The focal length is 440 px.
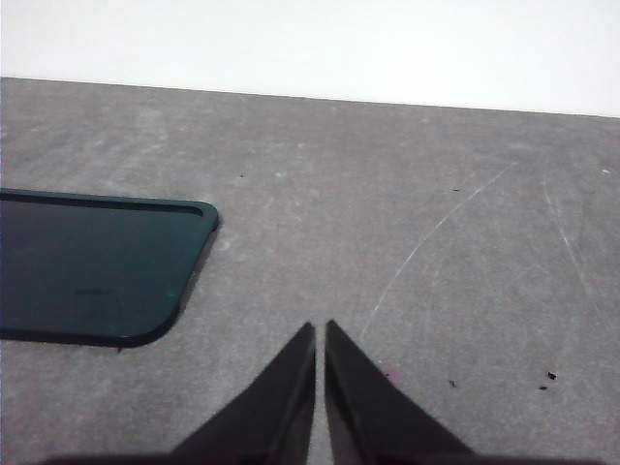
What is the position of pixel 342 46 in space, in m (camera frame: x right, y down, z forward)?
(0.036, -0.270, 0.641)

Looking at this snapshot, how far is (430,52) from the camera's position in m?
0.640

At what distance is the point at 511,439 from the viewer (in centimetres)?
22.6

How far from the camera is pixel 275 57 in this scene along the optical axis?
0.652m

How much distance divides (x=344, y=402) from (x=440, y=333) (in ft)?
0.709

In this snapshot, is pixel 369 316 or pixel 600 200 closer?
pixel 369 316

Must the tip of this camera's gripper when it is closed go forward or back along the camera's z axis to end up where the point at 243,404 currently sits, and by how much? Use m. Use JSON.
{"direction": "back", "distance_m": 0.043}

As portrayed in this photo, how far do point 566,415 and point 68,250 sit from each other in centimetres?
34.8

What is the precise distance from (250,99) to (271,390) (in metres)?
0.636

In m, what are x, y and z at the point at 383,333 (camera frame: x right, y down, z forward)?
(0.042, 0.067, 0.283)

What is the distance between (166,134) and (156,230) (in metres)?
0.220

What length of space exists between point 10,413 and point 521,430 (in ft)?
0.868

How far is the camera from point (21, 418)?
0.721ft

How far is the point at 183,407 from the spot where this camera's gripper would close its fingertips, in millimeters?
144

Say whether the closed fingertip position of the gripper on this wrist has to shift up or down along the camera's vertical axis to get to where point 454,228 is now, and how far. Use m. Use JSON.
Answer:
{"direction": "up", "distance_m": 0.032}

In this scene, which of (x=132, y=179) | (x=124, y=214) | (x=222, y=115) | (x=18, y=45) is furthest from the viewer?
(x=18, y=45)

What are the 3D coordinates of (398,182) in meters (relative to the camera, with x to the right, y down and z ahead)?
(0.086, -0.052, 0.466)

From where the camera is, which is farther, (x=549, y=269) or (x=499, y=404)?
(x=549, y=269)

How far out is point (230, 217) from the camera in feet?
1.277

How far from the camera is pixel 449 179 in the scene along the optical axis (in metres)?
0.478

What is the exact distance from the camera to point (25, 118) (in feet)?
1.812

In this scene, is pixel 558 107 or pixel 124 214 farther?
pixel 558 107

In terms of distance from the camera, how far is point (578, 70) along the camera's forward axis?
64.3 centimetres

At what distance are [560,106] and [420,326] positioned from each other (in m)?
0.551

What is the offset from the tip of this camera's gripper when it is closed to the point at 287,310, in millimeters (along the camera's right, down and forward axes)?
(-22, 24, 172)

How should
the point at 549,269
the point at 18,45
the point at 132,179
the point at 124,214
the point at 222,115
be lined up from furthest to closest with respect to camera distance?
the point at 18,45 > the point at 222,115 > the point at 132,179 > the point at 124,214 > the point at 549,269

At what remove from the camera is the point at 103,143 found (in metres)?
0.501
